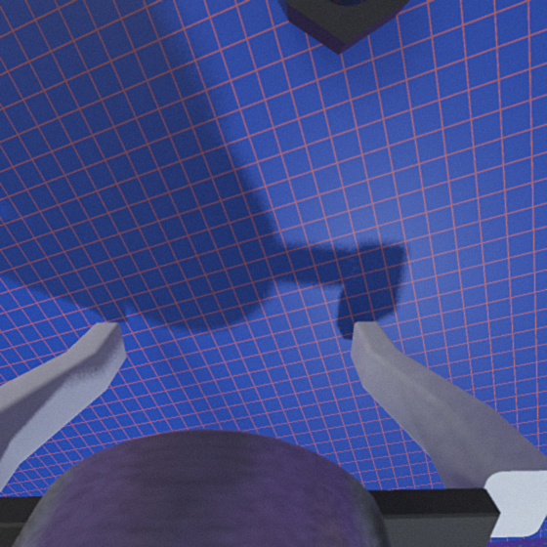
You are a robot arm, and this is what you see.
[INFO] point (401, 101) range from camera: 10.9 cm
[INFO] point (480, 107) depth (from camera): 10.8 cm
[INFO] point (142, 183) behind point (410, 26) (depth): 2.5 cm
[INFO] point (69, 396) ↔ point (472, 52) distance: 16.6 cm
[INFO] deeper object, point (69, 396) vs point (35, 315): point (35, 315)
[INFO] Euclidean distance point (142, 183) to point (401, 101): 9.6 cm
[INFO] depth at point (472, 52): 10.2 cm
